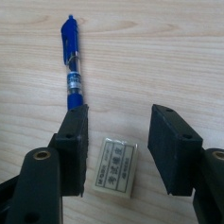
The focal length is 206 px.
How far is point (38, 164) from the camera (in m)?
0.066
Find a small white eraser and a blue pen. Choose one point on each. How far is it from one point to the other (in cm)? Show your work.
Small white eraser: pixel (113, 166), depth ≈ 12.0 cm
Blue pen: pixel (71, 71), depth ≈ 16.3 cm
Offset across the image ≈ 7.2 cm
Depth offset = 16.3 - 12.0 = 4.3 cm
Total distance = √(offset across the image² + depth offset²) = √(7.2² + 4.3²) = 8.4 cm
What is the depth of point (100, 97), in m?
0.158
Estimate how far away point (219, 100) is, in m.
0.143
